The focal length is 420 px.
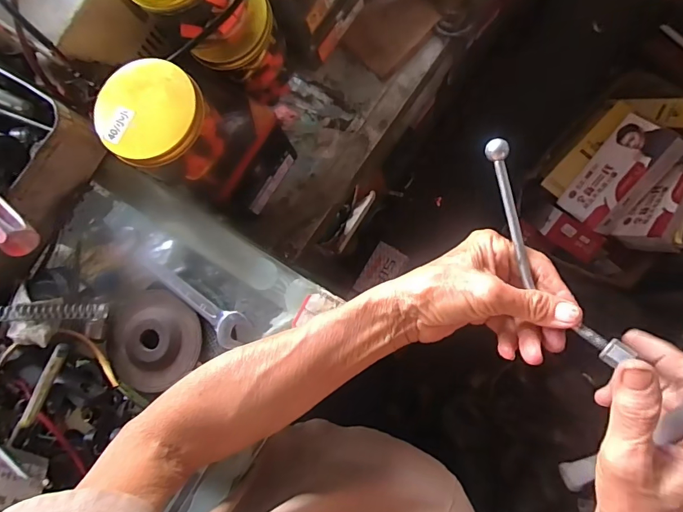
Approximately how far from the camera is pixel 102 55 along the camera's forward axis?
364mm

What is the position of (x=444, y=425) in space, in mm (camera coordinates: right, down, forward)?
(276, 455, 1134)

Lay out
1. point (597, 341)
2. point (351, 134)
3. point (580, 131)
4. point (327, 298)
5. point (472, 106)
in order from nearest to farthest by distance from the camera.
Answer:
1. point (597, 341)
2. point (327, 298)
3. point (351, 134)
4. point (580, 131)
5. point (472, 106)

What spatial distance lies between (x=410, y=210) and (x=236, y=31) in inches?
34.18

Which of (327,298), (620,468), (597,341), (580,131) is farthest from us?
(580,131)

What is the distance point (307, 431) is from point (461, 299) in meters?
0.319

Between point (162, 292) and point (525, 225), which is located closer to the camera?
point (162, 292)

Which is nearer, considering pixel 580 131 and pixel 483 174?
pixel 580 131

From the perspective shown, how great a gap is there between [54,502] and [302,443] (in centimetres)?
27.8

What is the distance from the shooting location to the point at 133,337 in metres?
0.358

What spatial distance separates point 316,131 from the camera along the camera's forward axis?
48.5 cm

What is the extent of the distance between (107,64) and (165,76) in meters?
0.084

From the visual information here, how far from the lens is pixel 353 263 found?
3.564 ft

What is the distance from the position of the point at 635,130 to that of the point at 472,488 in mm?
898

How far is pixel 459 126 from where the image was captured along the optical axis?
114.5cm

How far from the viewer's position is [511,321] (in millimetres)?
310

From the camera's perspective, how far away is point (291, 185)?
18.71 inches

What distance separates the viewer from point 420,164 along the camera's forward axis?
1.154 metres

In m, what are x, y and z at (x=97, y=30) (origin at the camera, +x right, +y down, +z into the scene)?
(-0.203, -0.189, 0.353)

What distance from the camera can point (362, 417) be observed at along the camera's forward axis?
3.691ft

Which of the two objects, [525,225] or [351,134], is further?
[525,225]

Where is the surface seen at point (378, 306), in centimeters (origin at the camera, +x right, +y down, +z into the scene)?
(2.6, 3.6, 30.1)

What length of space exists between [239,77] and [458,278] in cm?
28.5
